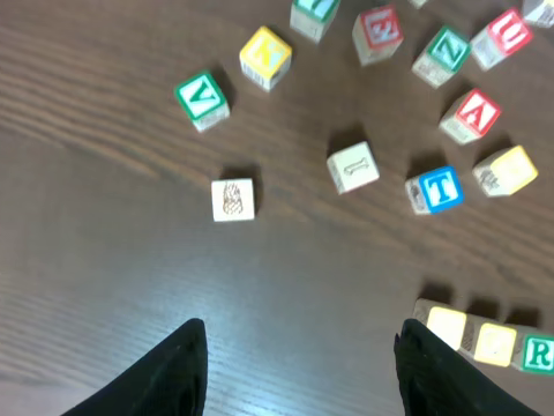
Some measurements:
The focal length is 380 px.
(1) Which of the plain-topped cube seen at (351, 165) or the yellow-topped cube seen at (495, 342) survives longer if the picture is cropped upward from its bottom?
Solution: the plain-topped cube
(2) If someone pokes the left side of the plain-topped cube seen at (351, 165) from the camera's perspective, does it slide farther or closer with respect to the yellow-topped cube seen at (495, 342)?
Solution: closer
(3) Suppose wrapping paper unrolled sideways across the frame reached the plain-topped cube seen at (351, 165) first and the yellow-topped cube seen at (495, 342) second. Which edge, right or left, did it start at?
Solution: left
